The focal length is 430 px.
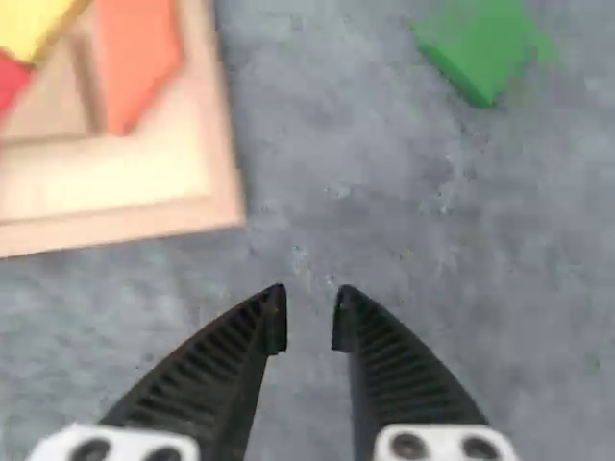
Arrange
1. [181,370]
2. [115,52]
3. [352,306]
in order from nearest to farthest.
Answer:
[181,370]
[352,306]
[115,52]

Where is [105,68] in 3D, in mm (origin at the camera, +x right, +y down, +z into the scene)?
(-71, -55, 147)

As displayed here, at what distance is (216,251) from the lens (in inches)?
6.39

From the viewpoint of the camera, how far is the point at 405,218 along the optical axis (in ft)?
0.557

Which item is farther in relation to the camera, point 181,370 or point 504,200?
point 504,200

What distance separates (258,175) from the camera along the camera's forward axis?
6.43 inches

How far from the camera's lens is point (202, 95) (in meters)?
0.154

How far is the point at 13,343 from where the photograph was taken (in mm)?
155

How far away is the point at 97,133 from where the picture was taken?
0.151 metres

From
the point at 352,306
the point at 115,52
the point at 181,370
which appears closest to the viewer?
the point at 181,370

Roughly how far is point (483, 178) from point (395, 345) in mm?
97

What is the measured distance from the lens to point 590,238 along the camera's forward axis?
17.9cm

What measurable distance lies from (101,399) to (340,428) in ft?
0.295

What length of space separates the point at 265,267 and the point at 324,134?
2.18 inches

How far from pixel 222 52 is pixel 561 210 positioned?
0.482 ft

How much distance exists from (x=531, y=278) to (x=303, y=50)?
0.419 ft

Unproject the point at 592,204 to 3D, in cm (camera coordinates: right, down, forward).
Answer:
(11.3, -1.1, 17.8)

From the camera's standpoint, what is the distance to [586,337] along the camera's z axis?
0.592 ft

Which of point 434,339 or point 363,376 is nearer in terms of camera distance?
point 363,376

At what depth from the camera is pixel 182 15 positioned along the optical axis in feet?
0.490

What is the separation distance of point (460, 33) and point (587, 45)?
0.060 meters

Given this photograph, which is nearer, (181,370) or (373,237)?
(181,370)

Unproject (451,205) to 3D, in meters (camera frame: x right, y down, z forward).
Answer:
(0.053, -0.010, 0.172)
